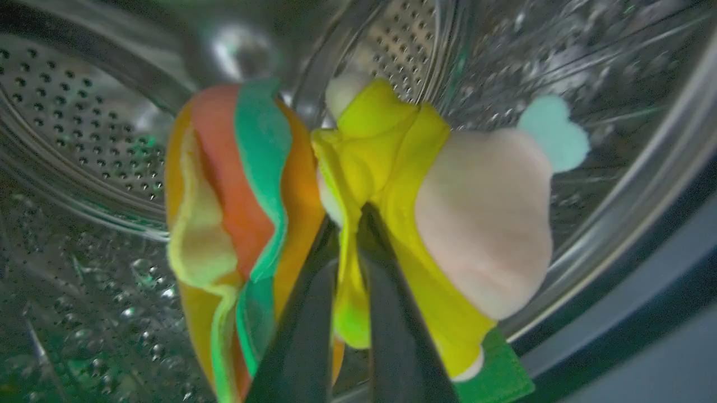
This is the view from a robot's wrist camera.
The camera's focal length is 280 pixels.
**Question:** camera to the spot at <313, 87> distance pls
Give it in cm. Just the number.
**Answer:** 34.8

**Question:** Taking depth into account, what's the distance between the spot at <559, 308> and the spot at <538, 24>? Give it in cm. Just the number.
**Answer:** 29.5

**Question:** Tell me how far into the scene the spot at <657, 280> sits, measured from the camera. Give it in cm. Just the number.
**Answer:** 10.7

